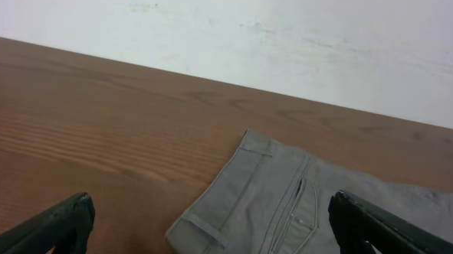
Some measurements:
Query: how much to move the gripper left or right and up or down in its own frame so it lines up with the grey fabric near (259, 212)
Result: Right 5.8 centimeters, down 16.9 centimeters.
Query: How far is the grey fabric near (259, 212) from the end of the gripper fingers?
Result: 23.5 centimeters.
